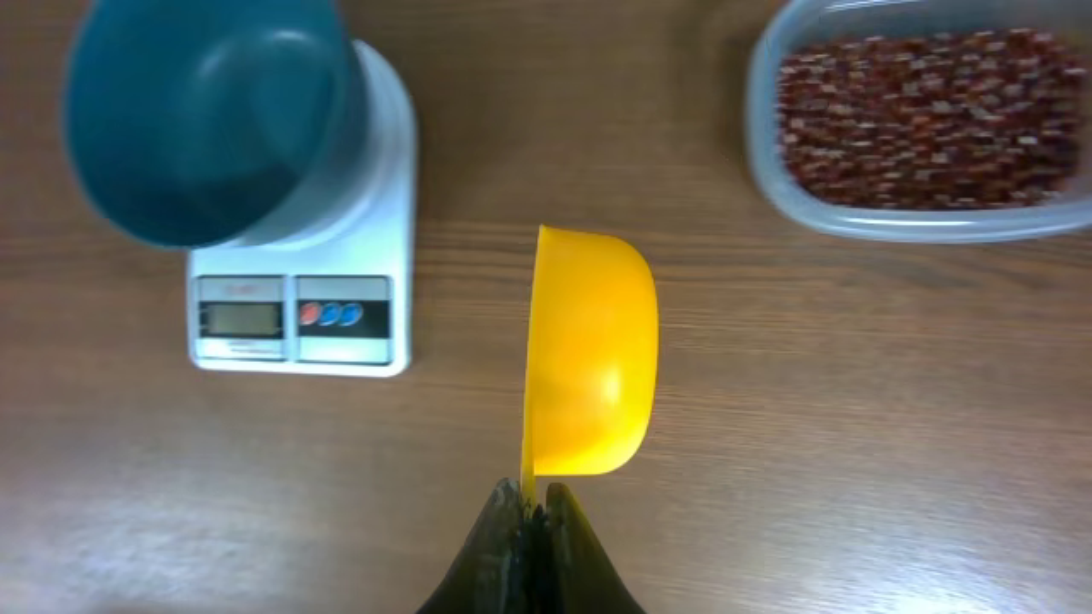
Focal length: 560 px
(1) If the bowl at column 1010, row 227 were shoved to the left across the picture, would it head toward the edge or the middle?
Solution: the middle
(2) Was the camera aimed too far right to have the bowl at column 1010, row 227 centred?
Solution: no
